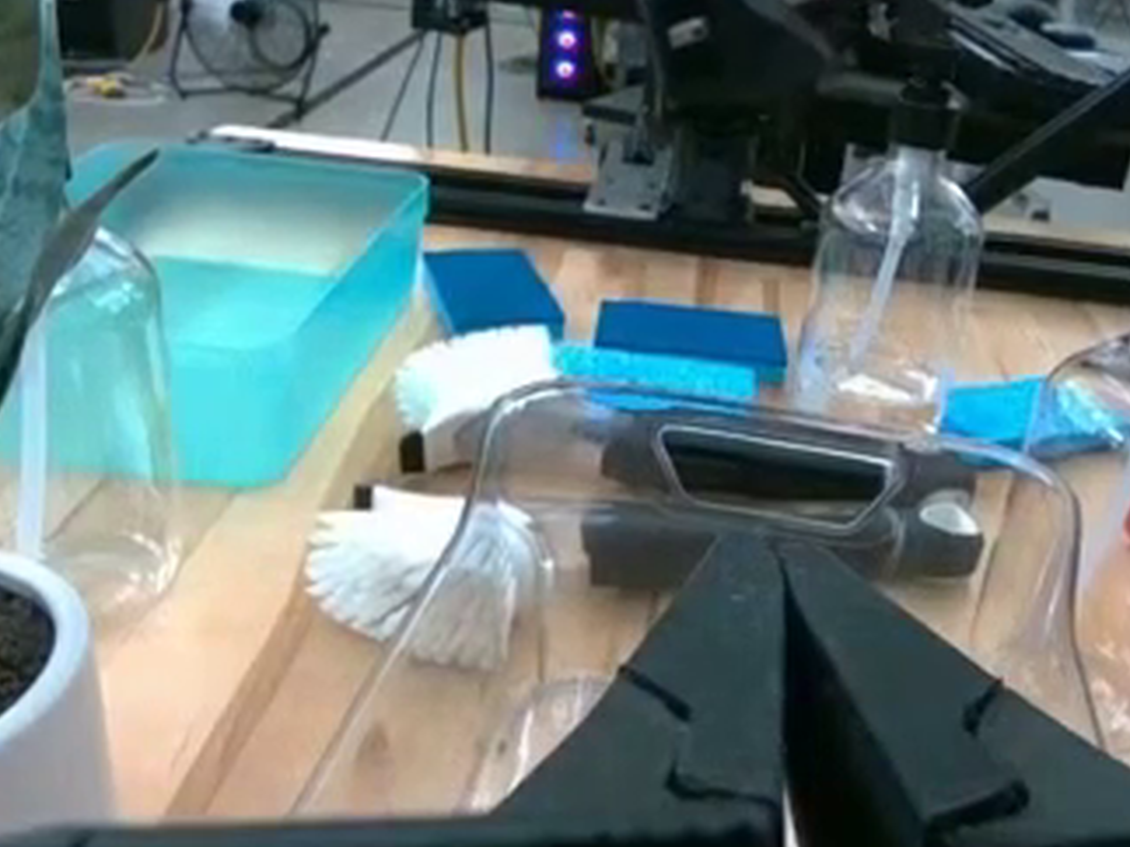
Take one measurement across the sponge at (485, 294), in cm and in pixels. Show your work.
Actual span ≈ 6.7 cm
Endpoints: (432, 294), (551, 294)
Span in the image = 551 - 432 = 119 px
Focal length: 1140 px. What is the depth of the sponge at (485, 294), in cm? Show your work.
Distance = focal length × actual span / span in the image = 1140 × 6.7 / 119 = 64.2 cm
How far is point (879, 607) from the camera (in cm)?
8.8
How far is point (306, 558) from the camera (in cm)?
44.8
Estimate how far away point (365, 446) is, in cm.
52.1
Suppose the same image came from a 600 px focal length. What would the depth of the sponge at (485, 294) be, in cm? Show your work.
Distance = focal length × actual span / span in the image = 600 × 6.7 / 119 = 33.8 cm
